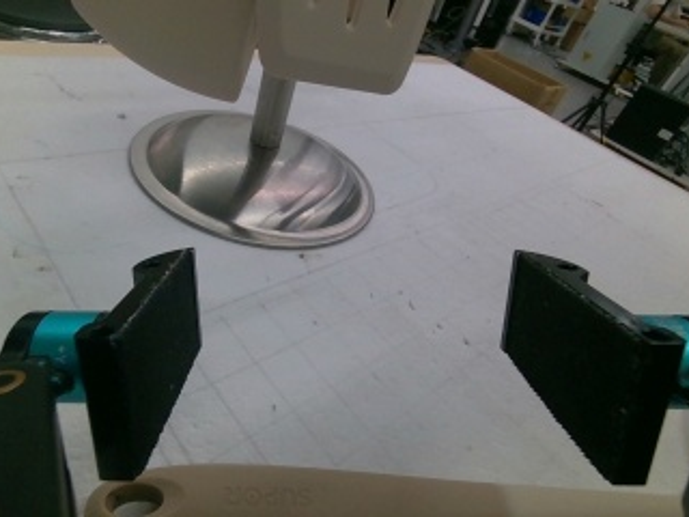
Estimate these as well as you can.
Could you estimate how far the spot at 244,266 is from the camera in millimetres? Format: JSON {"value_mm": 221}
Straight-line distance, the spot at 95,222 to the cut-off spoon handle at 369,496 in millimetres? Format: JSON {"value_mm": 166}
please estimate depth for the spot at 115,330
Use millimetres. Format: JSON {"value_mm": 67}
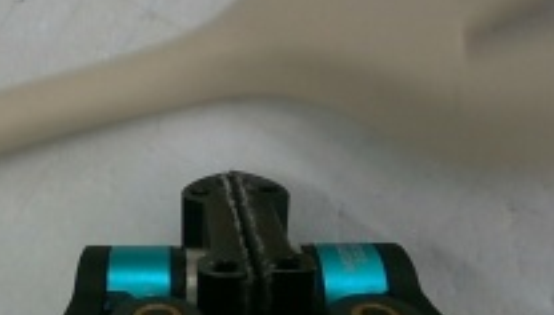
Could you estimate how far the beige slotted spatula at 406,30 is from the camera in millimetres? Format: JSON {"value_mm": 110}
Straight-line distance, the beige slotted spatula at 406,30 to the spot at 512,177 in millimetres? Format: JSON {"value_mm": 32}
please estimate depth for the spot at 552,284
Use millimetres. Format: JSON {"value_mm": 92}
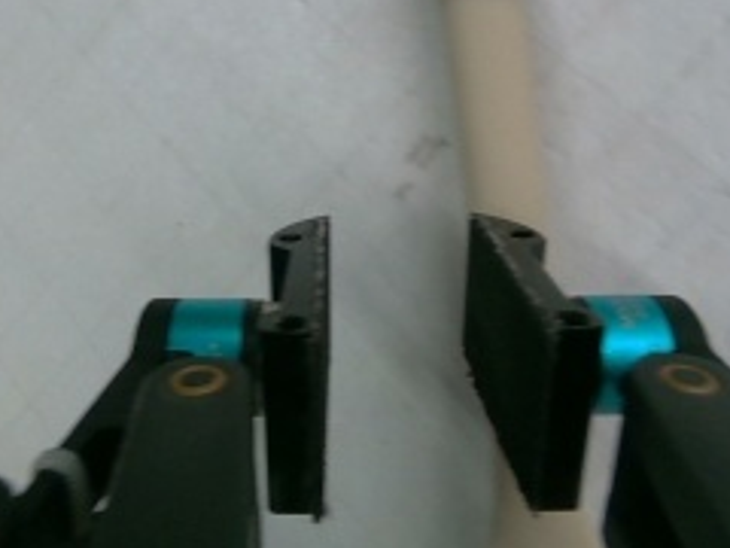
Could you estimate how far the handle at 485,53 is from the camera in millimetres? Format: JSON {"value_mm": 136}
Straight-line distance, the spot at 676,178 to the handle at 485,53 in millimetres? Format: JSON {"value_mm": 44}
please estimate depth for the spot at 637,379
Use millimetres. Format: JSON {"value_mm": 70}
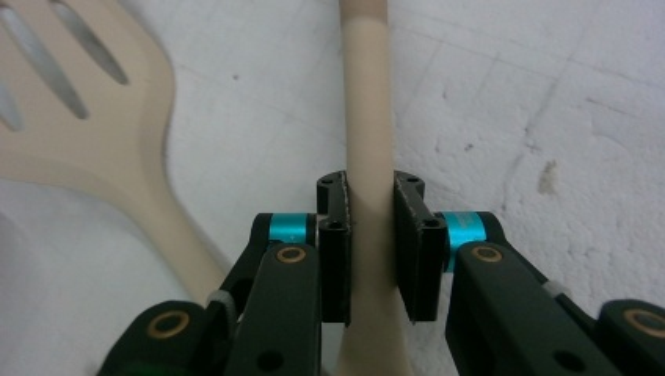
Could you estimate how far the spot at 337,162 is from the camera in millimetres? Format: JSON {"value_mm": 119}
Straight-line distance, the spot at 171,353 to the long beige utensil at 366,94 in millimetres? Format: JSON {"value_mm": 78}
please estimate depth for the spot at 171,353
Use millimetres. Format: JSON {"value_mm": 49}
